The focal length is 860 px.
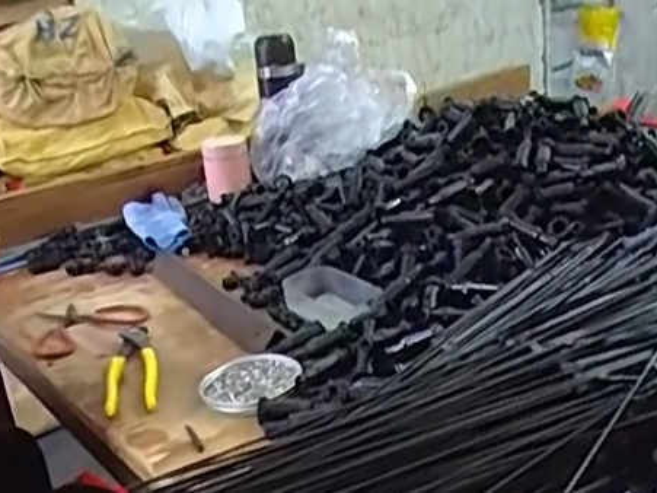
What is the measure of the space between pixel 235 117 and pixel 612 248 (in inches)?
67.56

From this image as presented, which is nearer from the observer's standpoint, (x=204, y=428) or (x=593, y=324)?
(x=593, y=324)

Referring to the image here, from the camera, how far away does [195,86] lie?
2.348 m

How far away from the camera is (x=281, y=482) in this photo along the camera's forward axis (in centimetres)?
52.3

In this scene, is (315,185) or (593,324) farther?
(315,185)

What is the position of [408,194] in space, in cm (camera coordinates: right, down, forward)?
(8.9, -5.7, 95.5)

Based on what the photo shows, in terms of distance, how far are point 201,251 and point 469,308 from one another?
17.38 inches

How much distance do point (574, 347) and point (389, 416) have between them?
150mm

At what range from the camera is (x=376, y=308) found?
816 mm

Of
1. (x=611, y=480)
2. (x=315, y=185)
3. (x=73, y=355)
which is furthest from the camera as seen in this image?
(x=315, y=185)

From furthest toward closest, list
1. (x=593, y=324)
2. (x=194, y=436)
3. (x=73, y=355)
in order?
(x=73, y=355)
(x=194, y=436)
(x=593, y=324)

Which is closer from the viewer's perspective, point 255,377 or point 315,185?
point 255,377

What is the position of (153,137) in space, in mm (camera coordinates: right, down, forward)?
(-471, -292, 2337)

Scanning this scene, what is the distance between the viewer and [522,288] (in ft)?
2.614

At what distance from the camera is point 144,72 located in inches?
88.81

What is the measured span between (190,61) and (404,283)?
5.083ft

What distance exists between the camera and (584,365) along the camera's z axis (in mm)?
600

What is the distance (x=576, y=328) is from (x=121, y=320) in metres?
0.521

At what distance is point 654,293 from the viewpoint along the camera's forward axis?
67.8cm

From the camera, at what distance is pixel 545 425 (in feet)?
1.850

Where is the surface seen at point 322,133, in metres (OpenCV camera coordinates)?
(-0.008, -0.159, 1.217)

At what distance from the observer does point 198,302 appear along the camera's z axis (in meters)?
0.979

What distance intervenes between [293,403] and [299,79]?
61.0 cm
